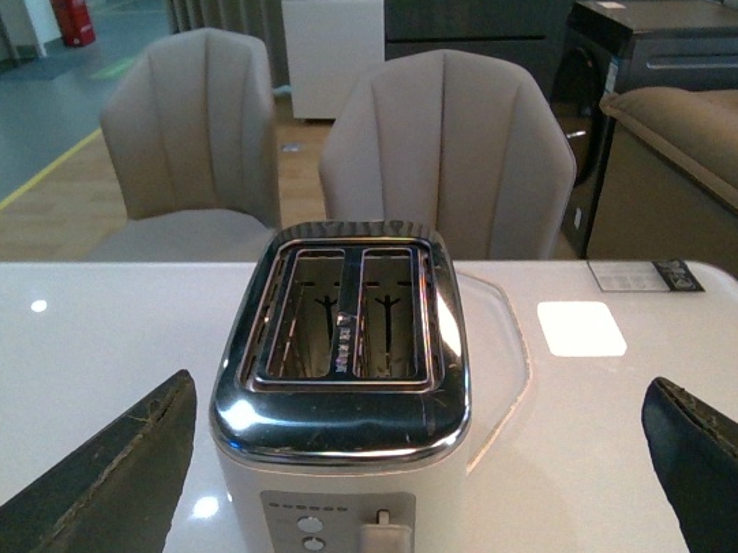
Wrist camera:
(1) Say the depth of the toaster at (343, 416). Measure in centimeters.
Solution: ~28.6 centimeters
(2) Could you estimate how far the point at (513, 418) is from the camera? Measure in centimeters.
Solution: ~52.6 centimeters
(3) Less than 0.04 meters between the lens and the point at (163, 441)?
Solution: nope
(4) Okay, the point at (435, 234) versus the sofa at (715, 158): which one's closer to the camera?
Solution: the point at (435, 234)
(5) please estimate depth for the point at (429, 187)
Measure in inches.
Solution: ~45.8 inches
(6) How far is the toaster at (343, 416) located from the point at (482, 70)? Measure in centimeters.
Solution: ~96.1 centimeters
